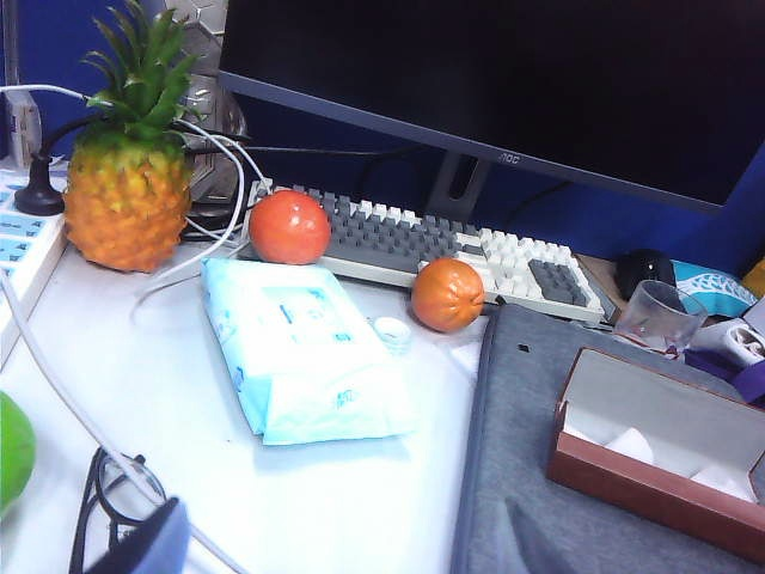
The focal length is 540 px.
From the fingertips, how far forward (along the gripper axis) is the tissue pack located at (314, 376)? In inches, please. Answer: The tissue pack located at (314, 376): 9.6in.
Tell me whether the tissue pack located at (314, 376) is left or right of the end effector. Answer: Left!
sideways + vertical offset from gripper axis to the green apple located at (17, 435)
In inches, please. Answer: Move 6.9in left and 4.4in down.
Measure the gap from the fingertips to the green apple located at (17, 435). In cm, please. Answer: The gap is 24.4cm.
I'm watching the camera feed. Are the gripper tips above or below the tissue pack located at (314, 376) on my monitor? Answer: The gripper tips appear below the tissue pack located at (314, 376) in the image.
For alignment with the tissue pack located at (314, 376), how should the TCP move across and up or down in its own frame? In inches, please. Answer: It's 1.9in left and 6.4in down.
